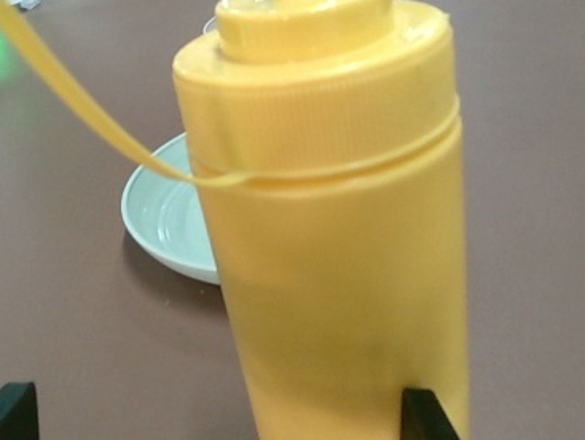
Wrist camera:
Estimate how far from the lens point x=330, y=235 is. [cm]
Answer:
Approx. 11.7 cm.
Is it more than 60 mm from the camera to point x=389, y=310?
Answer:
Yes.
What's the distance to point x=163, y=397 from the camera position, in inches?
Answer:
Approx. 10.8 in.
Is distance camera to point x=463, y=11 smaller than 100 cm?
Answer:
Yes.
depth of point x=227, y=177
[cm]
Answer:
Approx. 11.8 cm.
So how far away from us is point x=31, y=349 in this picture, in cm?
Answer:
Approx. 30.9 cm.
